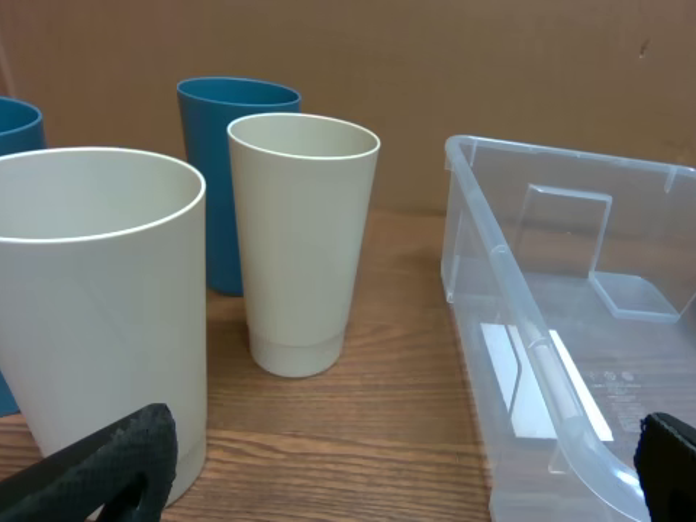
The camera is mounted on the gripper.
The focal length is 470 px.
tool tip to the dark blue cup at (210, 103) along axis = 256 millimetres
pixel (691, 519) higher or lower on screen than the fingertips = Lower
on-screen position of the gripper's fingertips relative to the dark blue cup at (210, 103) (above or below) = Below
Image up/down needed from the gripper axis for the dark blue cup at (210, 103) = Up
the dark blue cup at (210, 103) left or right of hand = Left
